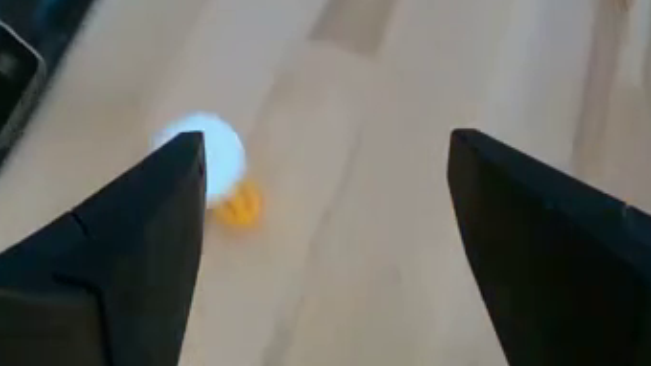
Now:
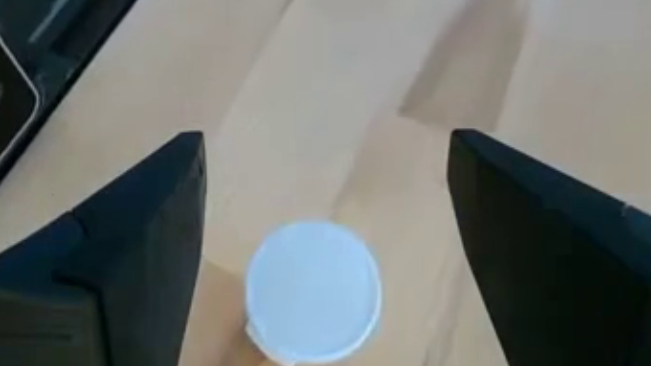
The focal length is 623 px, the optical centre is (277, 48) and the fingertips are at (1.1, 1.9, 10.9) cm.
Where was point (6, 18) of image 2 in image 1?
[10, 12]
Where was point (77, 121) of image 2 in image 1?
[74, 74]
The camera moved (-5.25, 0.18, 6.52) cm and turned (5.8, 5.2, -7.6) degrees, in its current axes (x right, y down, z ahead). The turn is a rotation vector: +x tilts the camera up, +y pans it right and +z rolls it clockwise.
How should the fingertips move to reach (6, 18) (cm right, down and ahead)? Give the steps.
In image 1: (10, 12)
Lens distortion: small
With the camera's turn undone = (10, 12) rotated by (-5.8, -5.2, 7.6) degrees = (-55, 34)
Disparity in x = -55 - 6 = -61 px
Pixels from centre = -55 - 277 = -332 px
Depth = (focal length * move right - pixels from centre * move ahead) / disparity = (623 * (-5.25) - (-332) * 6.52) / (-61) = (-3270.75 - (-2164.64)) / (-61) = -1106.11 / (-61) = 18.1 cm
Right of the camera = (x - centre x) * depth / focal length = (6 - 277) * 18.1 / 623 = -7.9 cm
Down from the camera = (y - centre y) * depth / focal length = (18 - 48) * 18.1 / 623 = -0.9 cm
From the fingertips = (right, down, depth) - fingertips = (-7.9, -0.9, 18.1) - (1.1, 1.9, 10.9) = (-9.0, -2.8, 7.2) cm
Would the fingertips close on that exact spot? no
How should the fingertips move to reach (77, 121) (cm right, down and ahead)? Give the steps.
In image 1: (74, 74)
Lens distortion: small
With the camera's turn undone = (74, 74) rotated by (-5.8, -5.2, 7.6) degrees = (2, 107)
Disparity in x = 2 - 77 = -75 px
Pixels from centre = 2 - 277 = -275 px
Depth = (focal length * move right - pixels from centre * move ahead) / disparity = (623 * (-5.25) - (-275) * 6.52) / (-75) = (-3270.75 - (-1793)) / (-75) = -1477.75 / (-75) = 19.7 cm
Right of the camera = (x - centre x) * depth / focal length = (77 - 277) * 19.7 / 623 = -6.3 cm
Down from the camera = (y - centre y) * depth / focal length = (121 - 48) * 19.7 / 623 = 2.3 cm
From the fingertips = (right, down, depth) - fingertips = (-6.3, 2.3, 19.7) - (1.1, 1.9, 10.9) = (-7.4, 0.4, 8.8) cm
Would the fingertips close on that exact spot? no
